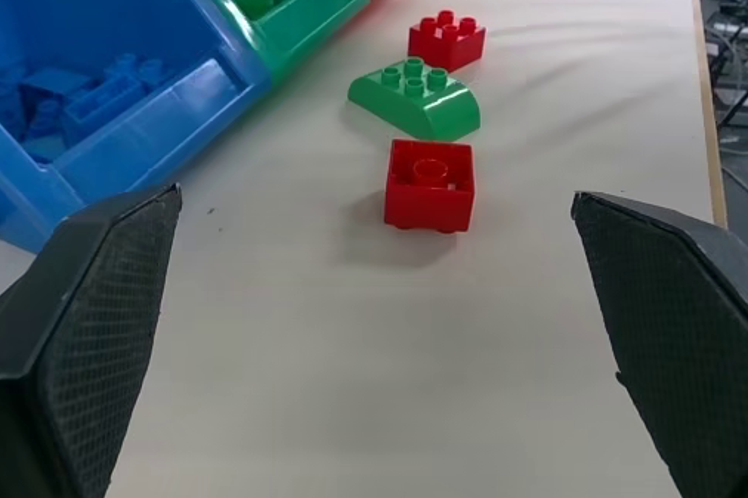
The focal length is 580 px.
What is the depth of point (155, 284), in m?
0.088
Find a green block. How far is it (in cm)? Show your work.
Location: (414, 95)
Edges: (374, 73), (475, 129)
Apparent size = √((475 − 374)² + (129 − 73)²) = 115 px
Real size ≈ 5.7 cm
Depth = focal length × real size / apparent size = 580 × 5.7 / 115 = 28.7 cm
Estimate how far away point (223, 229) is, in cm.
23.2
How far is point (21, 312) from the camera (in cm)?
6.3
